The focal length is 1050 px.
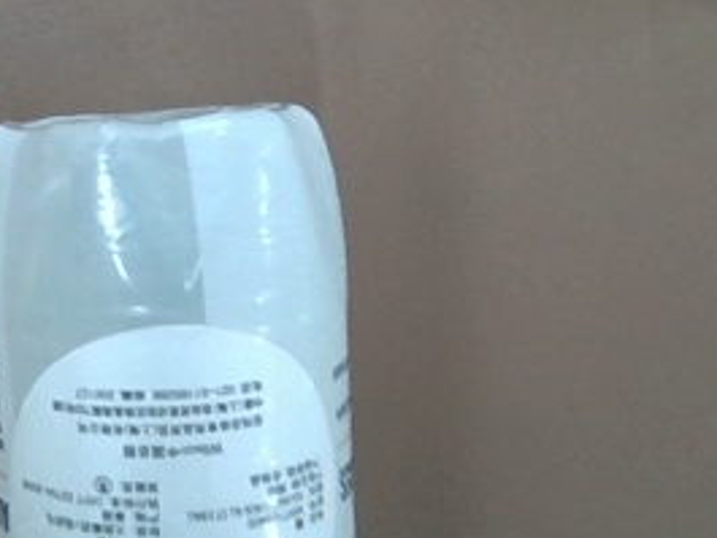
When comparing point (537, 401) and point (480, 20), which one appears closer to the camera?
point (480, 20)

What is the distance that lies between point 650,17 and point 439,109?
0.058m

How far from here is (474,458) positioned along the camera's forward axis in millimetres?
273

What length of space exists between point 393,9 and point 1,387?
12.7cm

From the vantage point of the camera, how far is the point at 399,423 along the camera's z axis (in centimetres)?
26.6

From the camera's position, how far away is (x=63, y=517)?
7.09 inches

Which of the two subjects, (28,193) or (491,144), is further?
(491,144)

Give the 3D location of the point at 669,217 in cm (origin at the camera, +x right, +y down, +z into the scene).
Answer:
(7.7, -1.3, 27.8)

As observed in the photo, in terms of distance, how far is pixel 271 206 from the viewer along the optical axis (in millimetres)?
180

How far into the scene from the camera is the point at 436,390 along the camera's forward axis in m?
0.267

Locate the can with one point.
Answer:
(171,506)

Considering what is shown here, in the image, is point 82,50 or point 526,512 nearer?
point 82,50

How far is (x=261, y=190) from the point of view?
0.589ft

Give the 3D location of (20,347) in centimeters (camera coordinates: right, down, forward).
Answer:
(-5.9, 1.4, 17.8)

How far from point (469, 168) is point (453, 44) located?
0.030 meters

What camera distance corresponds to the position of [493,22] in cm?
25.6

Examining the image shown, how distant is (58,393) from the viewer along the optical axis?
0.578ft

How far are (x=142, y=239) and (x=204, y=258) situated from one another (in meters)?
0.011
